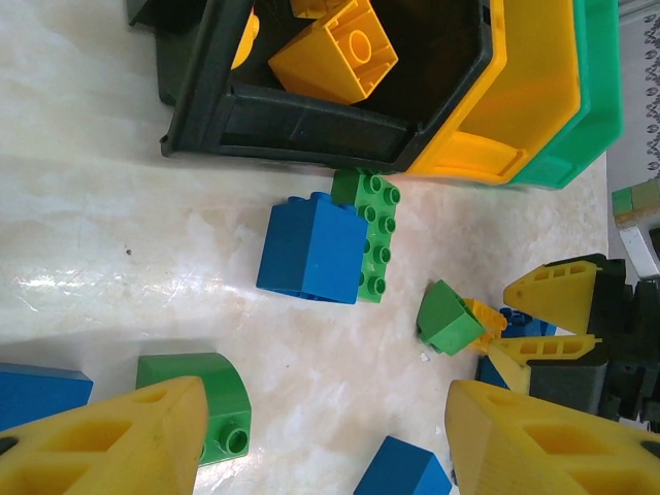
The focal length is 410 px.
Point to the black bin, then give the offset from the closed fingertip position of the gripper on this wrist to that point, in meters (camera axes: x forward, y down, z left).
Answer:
[298,124], offset (0.049, -0.079, 0.009)

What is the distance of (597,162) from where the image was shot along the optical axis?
0.571m

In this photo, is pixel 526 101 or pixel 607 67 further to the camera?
pixel 607 67

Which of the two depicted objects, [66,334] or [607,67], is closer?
[66,334]

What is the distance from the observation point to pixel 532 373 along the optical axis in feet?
0.750

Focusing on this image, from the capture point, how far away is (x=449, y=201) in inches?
11.52

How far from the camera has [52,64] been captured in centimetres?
12.9

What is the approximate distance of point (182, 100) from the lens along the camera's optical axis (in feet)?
0.369

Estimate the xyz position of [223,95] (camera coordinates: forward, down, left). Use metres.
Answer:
(0.116, -0.045, 0.029)

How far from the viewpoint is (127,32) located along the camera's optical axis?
0.145m

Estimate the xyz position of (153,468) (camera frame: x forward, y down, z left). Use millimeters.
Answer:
(67, 36, 28)

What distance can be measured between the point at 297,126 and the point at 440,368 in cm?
20.7

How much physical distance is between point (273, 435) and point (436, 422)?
138mm

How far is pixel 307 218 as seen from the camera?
6.53 inches

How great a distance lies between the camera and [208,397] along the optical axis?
0.138m

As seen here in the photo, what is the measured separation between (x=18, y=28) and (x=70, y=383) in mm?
109

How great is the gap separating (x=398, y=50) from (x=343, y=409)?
0.184 metres
